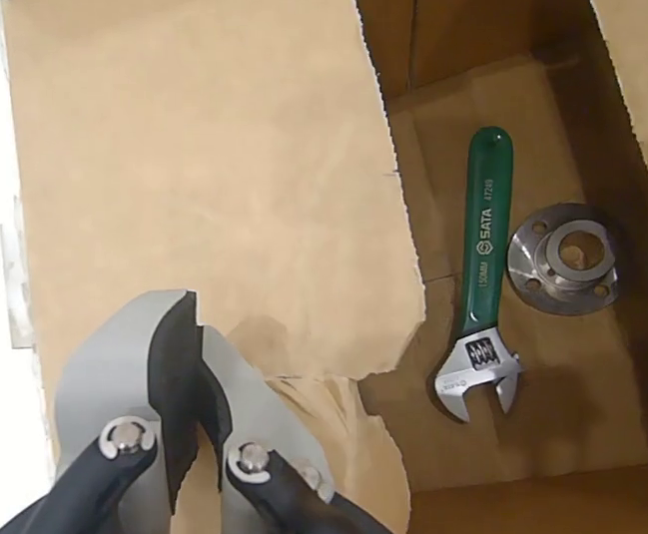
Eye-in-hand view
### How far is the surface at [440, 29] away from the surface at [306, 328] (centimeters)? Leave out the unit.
19.5

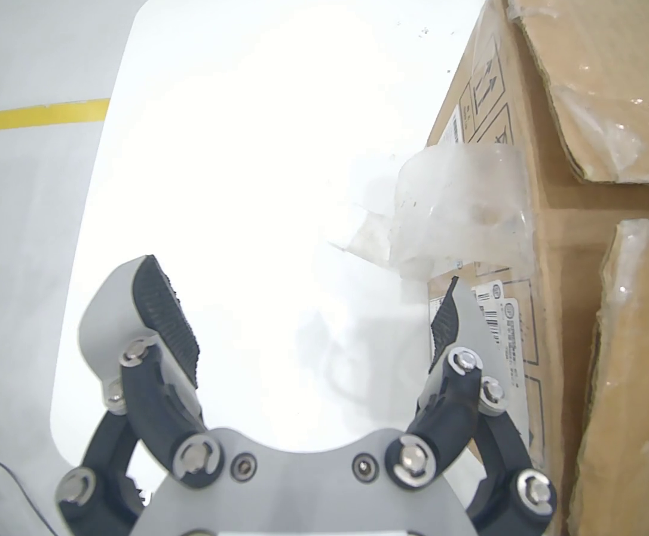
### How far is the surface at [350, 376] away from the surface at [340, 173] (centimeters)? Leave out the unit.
19.4

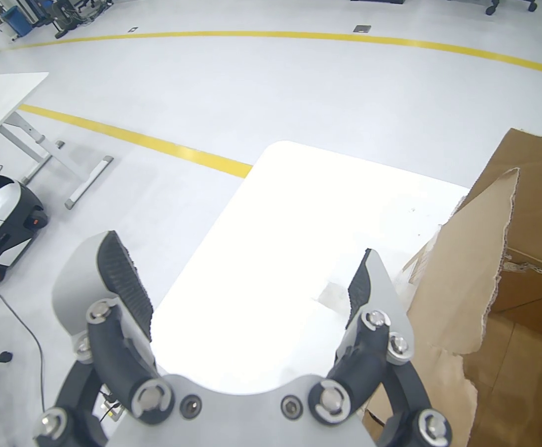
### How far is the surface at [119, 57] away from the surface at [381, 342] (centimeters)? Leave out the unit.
335.7

